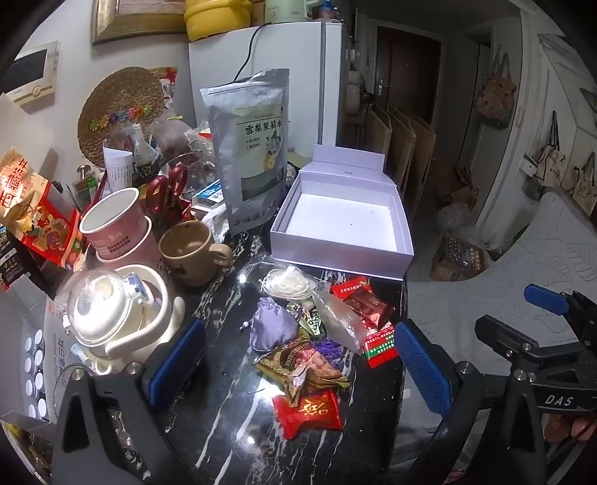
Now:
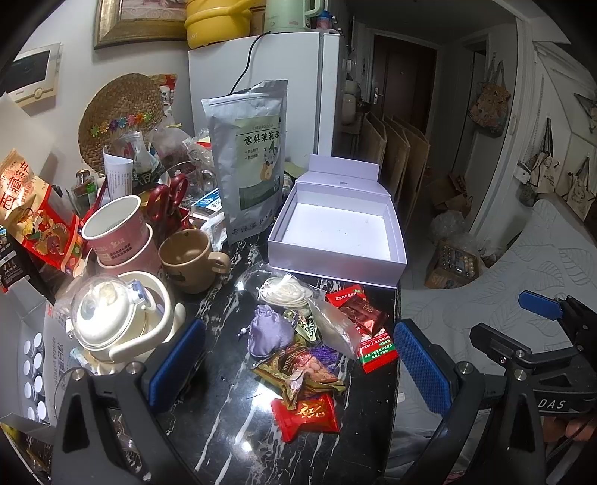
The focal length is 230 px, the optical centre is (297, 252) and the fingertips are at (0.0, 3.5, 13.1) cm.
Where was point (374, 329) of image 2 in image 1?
[380, 322]
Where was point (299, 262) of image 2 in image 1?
[303, 253]
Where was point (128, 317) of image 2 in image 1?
[125, 312]
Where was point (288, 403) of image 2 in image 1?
[290, 399]
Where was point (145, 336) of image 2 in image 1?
[142, 330]
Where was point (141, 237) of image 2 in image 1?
[139, 229]
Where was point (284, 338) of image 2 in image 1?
[287, 331]
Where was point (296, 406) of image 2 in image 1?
[298, 403]
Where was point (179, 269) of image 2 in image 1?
[180, 262]
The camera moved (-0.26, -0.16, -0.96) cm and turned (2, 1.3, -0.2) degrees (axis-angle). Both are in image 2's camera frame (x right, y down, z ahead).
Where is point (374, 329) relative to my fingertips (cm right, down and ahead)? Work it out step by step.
Same point in image 1: (380, 322)
Lens distortion: small
Without the rotation = (380, 322) rotated by (-2, -1.3, 0.2) degrees = (375, 331)
Parallax in y = 331 - 329 = 2 px, too small to triangulate
Depth ≈ 28.4 cm
Right of the camera ≈ 10.3 cm
Down from the camera ≈ 10.4 cm
From the fingertips = (right, down, depth) - fingertips = (10.3, 10.4, 28.4) - (0.0, 3.5, 13.1) = (10.3, 6.9, 15.3) cm
Between the fingers? no
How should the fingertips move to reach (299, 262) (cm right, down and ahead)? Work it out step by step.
Same point in image 1: (303, 253)
Lens distortion: small
Without the rotation = (303, 253) rotated by (-2, -1.3, 0.2) degrees = (298, 261)
Parallax in x = 298 - 299 = -1 px, too small to triangulate
Depth ≈ 36.1 cm
Right of the camera = (x - centre x) * depth / focal length = (299 - 297) * 36.1 / 230 = 0.3 cm
Down from the camera = (y - centre y) * depth / focal length = (262 - 252) * 36.1 / 230 = 1.6 cm
From the fingertips = (right, down, depth) - fingertips = (0.3, 1.6, 36.1) - (0.0, 3.5, 13.1) = (0.3, -1.9, 23.0) cm
Between the fingers? no
